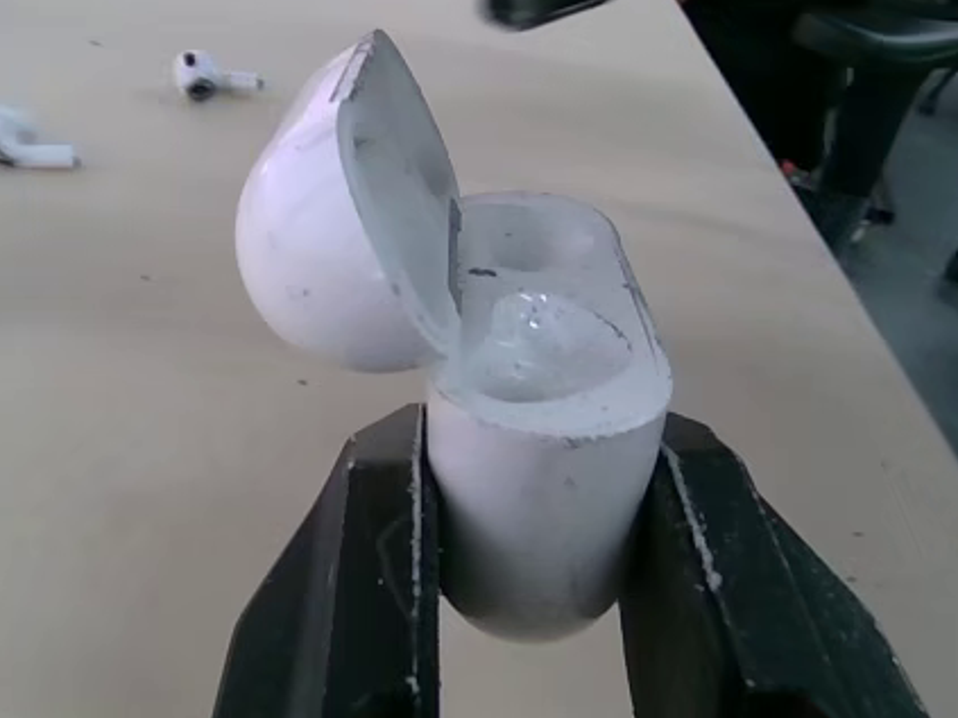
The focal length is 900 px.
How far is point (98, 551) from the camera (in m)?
0.15
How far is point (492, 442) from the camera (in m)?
0.07
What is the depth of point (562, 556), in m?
0.07
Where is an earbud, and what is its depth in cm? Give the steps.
Location: (200, 75)
Edges: (175, 75), (257, 75)
Apparent size = 257 - 175 = 82 px
Real size ≈ 2.8 cm
Depth = focal length × real size / apparent size = 900 × 2.8 / 82 = 30.7 cm
